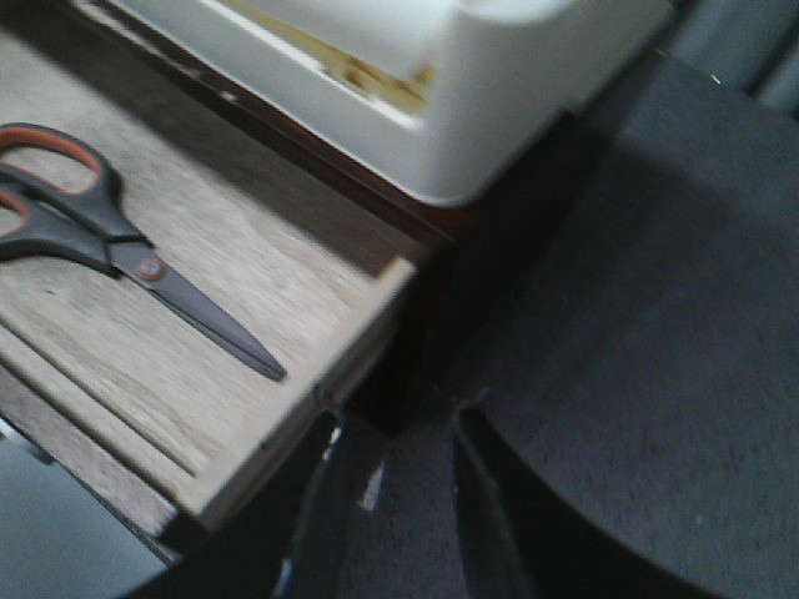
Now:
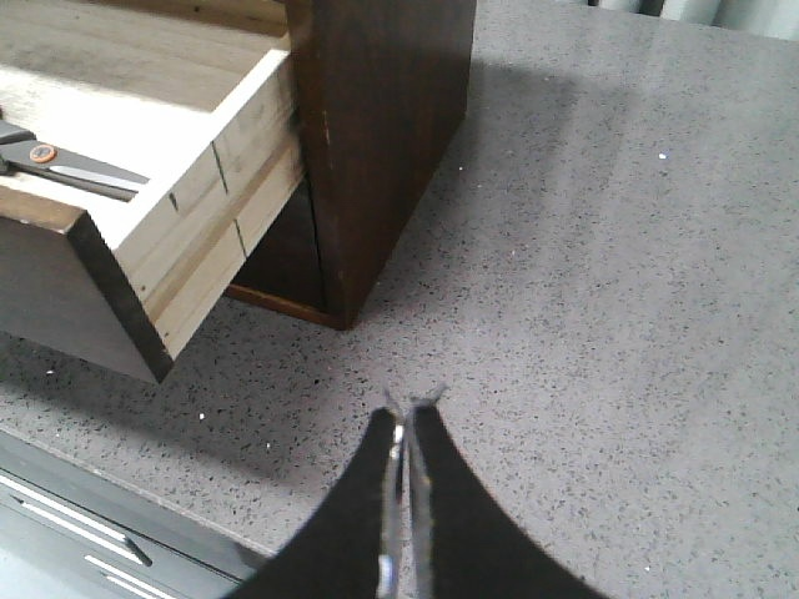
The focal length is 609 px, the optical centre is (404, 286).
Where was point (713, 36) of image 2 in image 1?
out of view
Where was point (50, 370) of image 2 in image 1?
hidden
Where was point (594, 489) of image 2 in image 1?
out of view
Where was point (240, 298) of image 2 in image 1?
hidden
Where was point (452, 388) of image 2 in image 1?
hidden
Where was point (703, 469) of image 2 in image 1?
out of view
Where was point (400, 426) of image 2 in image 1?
on the gripper
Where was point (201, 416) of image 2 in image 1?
hidden
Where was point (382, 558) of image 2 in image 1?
on the gripper
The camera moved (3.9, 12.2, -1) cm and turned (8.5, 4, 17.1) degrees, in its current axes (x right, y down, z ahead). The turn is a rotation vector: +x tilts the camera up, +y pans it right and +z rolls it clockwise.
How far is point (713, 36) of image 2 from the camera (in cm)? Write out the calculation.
In image 1: out of view, so can't triangulate
Estimated depth ~ 61.5 cm
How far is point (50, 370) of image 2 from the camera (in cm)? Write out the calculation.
In image 1: hidden, so can't triangulate
Estimated depth ~ 35.2 cm
